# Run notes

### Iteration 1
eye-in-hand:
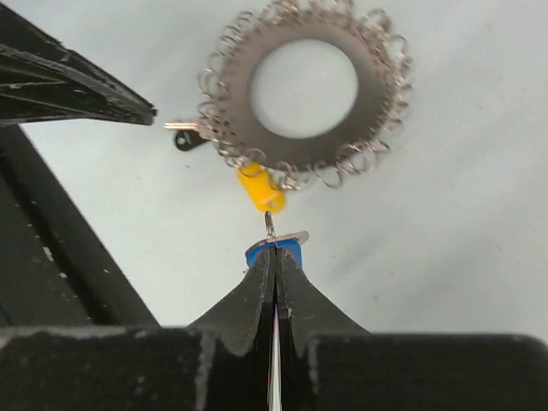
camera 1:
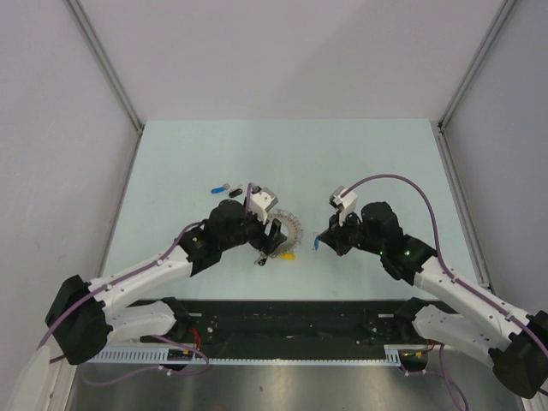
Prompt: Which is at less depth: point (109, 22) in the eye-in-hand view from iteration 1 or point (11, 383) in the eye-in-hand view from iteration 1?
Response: Point (11, 383) in the eye-in-hand view from iteration 1.


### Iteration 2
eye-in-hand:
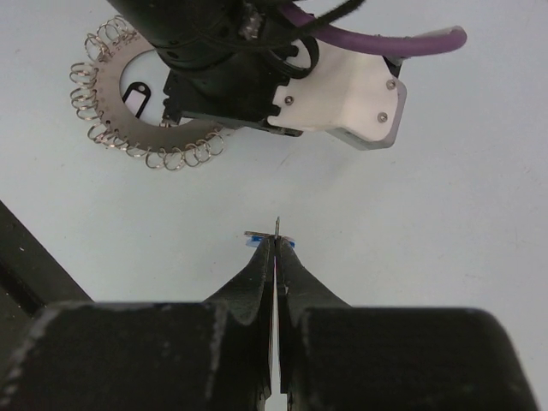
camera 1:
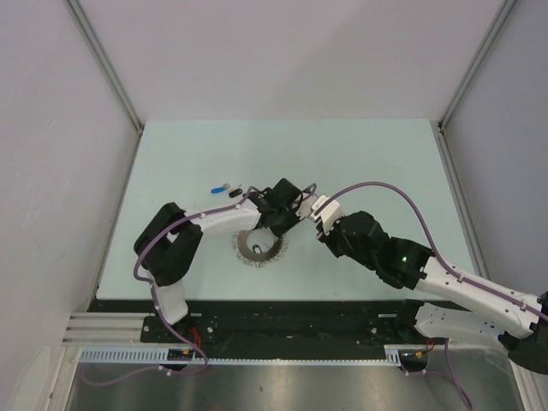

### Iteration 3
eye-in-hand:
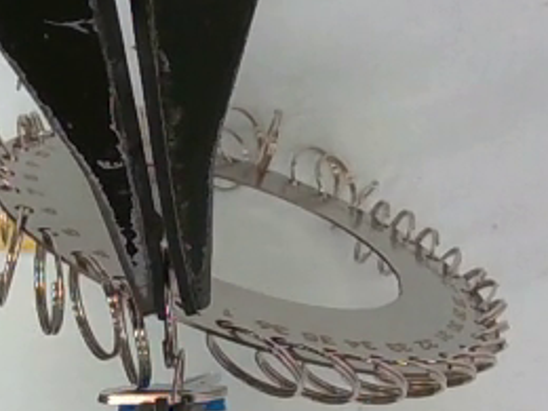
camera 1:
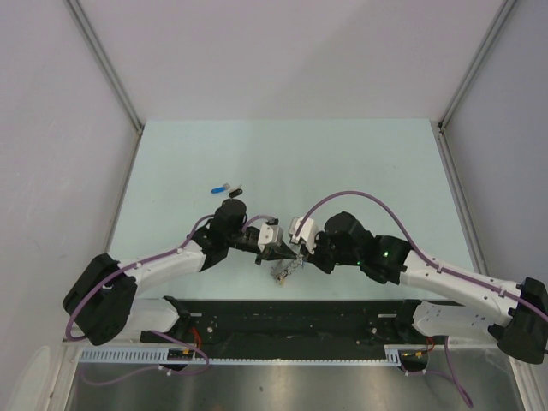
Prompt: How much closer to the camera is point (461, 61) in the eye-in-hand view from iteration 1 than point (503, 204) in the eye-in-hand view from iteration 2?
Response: 105 mm.

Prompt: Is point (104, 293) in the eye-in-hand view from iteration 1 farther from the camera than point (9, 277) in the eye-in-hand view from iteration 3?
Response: Yes.

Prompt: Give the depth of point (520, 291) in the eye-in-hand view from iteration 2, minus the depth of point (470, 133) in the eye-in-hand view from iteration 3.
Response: 78 mm.

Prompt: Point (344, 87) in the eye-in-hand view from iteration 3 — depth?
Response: 309 mm.

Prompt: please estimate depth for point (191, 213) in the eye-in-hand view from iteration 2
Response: 325 mm.

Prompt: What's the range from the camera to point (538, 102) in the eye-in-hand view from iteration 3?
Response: 320 mm.

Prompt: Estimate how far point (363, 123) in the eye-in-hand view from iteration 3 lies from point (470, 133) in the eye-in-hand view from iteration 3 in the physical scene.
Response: 40 mm.

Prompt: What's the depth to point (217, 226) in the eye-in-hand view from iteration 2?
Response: 328 mm.

